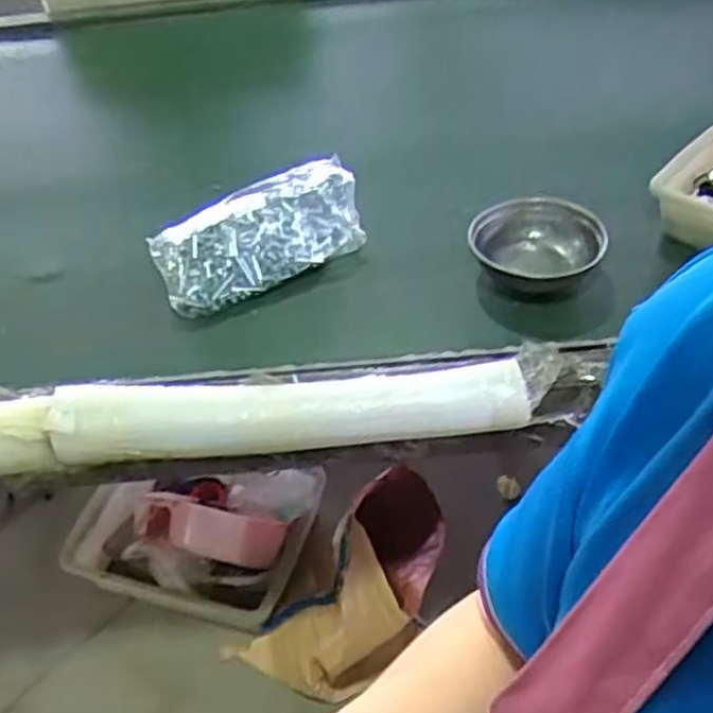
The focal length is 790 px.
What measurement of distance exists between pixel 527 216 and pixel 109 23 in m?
1.33

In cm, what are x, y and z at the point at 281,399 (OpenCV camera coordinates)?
(-7.8, 4.5, 82.2)

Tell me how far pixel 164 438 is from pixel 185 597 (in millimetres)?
852

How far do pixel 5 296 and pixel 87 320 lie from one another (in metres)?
0.11

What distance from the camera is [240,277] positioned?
3.166 ft

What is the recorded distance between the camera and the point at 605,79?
135.9 centimetres

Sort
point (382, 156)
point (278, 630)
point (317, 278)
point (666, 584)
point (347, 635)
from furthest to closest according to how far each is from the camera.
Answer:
1. point (278, 630)
2. point (347, 635)
3. point (382, 156)
4. point (317, 278)
5. point (666, 584)

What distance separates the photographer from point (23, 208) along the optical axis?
1.14 meters

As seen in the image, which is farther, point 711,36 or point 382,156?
point 711,36

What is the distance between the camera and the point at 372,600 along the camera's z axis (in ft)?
4.20

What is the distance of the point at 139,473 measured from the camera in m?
0.89

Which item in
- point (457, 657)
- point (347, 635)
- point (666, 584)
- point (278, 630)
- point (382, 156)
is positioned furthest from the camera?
point (278, 630)

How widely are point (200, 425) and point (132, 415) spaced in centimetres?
7.2

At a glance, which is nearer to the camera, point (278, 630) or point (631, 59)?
point (631, 59)

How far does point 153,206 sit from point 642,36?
2.892 feet

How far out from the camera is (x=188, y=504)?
166.4 cm

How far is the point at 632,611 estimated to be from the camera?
0.22 m

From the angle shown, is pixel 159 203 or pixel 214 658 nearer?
pixel 159 203

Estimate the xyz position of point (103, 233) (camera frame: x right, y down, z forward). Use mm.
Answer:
(-398, -193, 1242)

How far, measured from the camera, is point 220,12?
176.2 centimetres

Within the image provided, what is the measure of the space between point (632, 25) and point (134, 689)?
5.102 ft

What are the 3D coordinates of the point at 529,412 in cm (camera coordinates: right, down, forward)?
(17.5, 5.6, 79.3)

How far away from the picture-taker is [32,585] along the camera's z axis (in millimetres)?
1700
